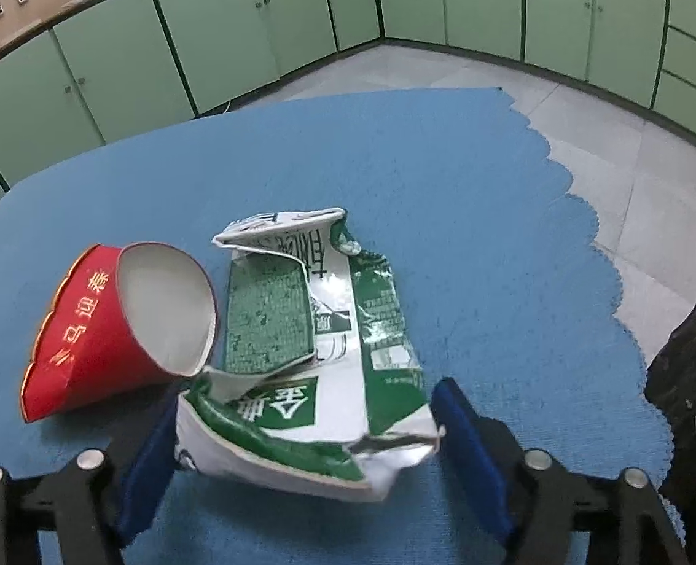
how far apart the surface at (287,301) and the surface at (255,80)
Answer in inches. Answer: My estimate is 68.9 inches.
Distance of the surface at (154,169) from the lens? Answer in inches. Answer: Its depth is about 9.9 inches.
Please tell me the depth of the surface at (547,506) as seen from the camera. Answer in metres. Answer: Estimated at 0.059 metres.
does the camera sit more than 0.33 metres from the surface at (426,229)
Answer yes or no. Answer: No
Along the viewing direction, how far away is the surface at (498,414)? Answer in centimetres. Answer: Around 11.3 centimetres.
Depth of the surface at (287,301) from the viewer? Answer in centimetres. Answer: The surface at (287,301) sits about 13.7 centimetres away.
